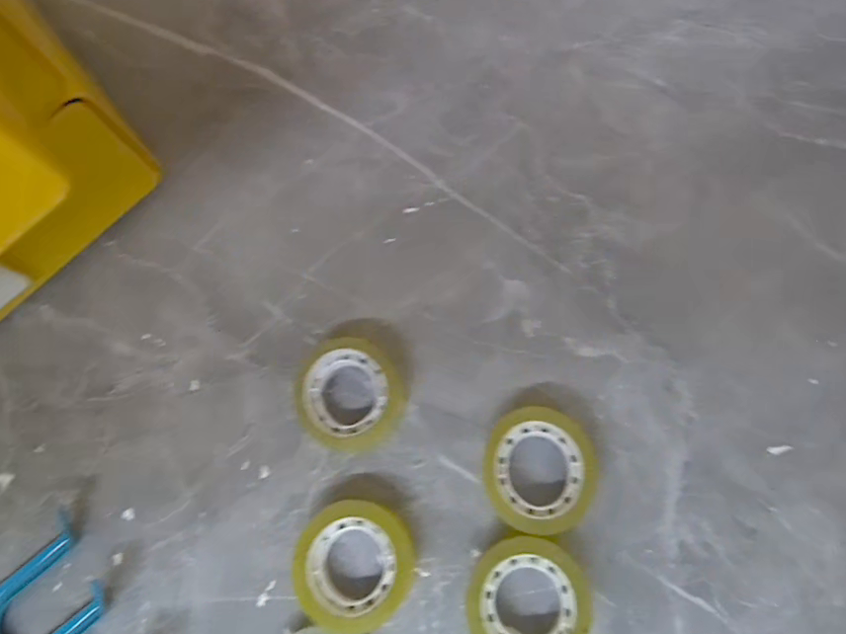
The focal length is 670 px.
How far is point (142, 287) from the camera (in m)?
0.330
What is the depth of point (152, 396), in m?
0.314
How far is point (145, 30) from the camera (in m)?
0.371
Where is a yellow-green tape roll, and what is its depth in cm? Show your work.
Location: (347, 607)
Opposite edges: (293, 568), (414, 568)
Size in the image = 414 - 293 = 121 px
Real size ≈ 4.9 cm
Distance from the camera = focal length × real size / size in the image = 670 × 4.9 / 121 = 27.1 cm
